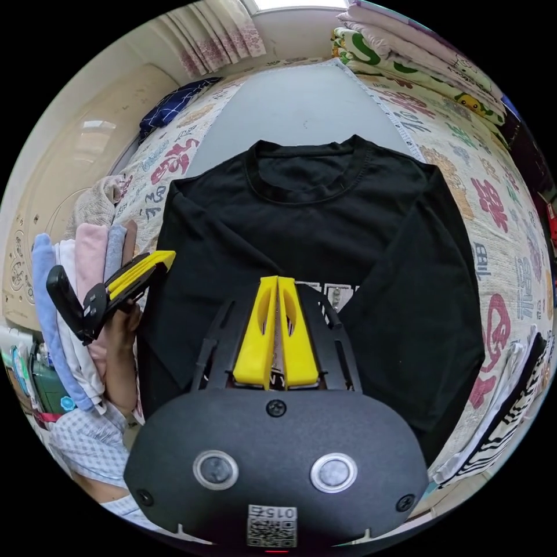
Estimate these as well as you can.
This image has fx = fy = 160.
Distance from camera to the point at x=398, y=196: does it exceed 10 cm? yes
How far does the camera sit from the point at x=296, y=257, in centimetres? about 22 cm
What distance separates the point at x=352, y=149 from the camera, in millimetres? about 221 mm
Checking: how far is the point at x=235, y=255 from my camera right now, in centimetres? about 24 cm
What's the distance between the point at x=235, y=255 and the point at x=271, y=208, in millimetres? about 93 mm
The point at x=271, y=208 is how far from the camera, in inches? about 10 in
